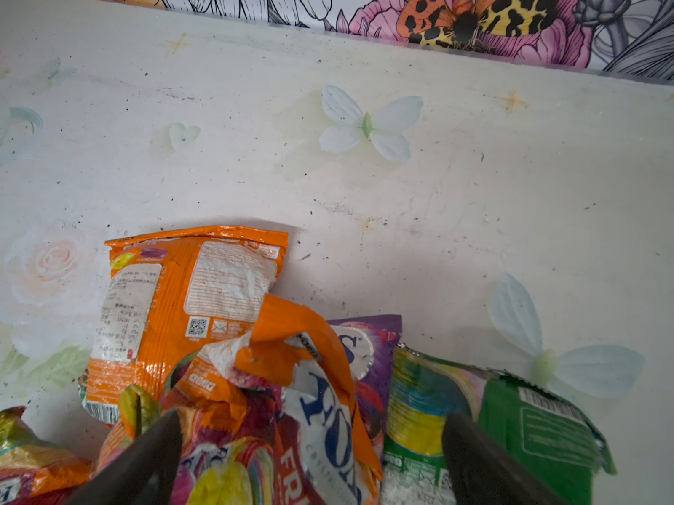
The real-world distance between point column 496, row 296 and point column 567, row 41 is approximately 288 mm.
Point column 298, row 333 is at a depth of 112 mm.
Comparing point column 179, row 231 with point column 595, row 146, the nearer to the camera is point column 179, row 231.
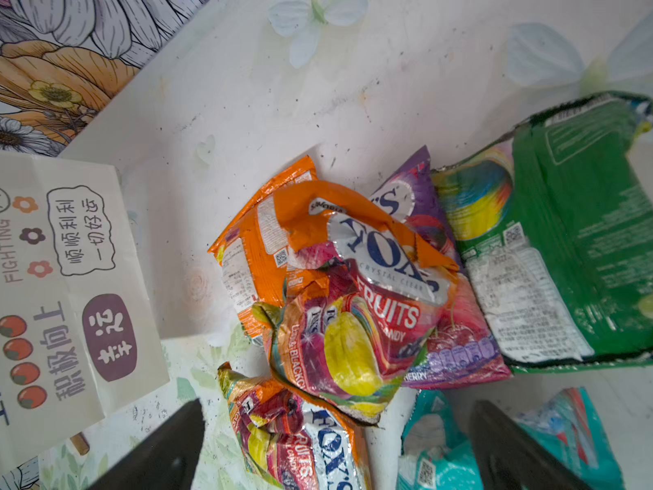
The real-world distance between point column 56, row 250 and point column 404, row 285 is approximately 290 mm.
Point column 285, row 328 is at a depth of 164 mm.
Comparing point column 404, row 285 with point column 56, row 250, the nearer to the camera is point column 404, row 285.
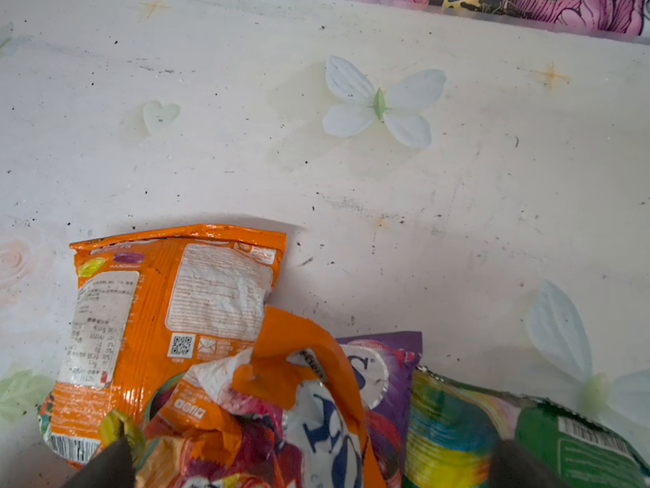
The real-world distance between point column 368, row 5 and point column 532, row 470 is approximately 384 mm.
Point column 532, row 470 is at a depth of 81 mm.
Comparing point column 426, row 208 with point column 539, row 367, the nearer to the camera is point column 539, row 367.
